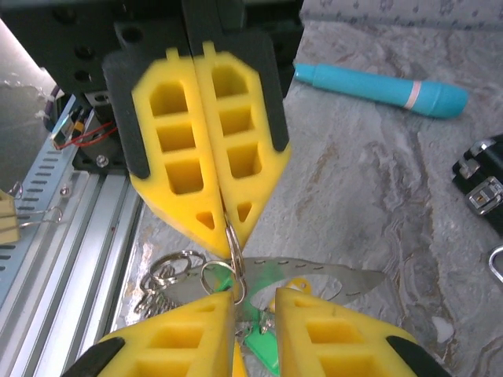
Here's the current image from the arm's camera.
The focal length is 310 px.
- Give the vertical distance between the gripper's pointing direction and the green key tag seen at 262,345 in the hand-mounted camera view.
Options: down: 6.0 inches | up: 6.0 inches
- down: 6.0 inches
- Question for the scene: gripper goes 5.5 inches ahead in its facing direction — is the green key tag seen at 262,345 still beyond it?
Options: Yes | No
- No
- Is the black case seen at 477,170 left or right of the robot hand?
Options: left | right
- right
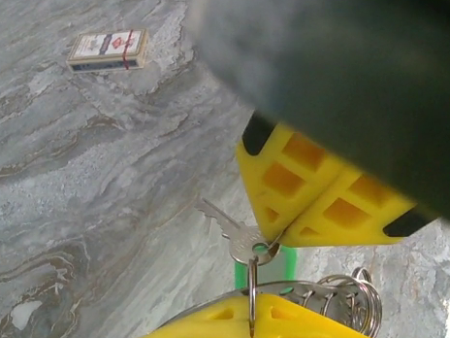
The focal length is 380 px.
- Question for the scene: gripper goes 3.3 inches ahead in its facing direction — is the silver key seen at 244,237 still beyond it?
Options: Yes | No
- No
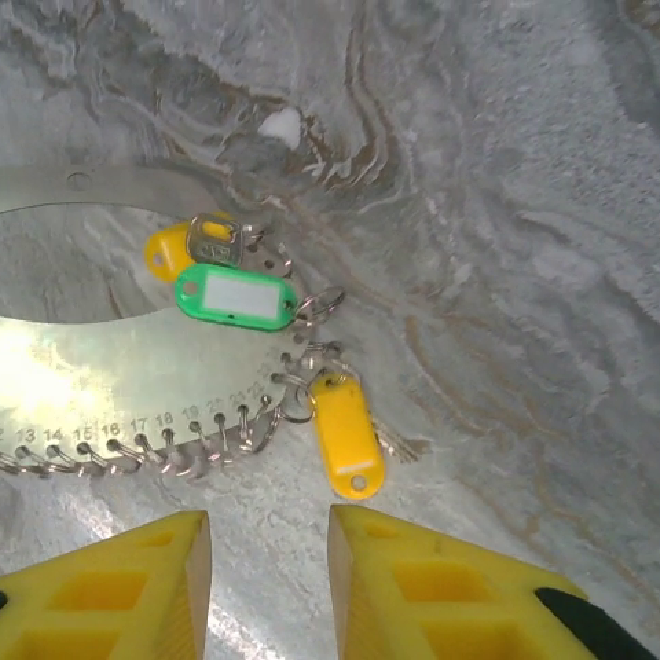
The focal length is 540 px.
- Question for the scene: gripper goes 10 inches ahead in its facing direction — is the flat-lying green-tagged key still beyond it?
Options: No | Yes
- No
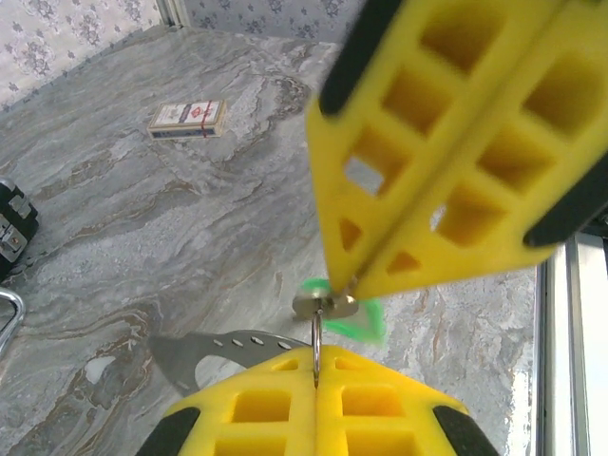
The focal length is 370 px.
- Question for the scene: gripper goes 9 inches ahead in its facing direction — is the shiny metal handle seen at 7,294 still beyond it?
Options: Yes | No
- No
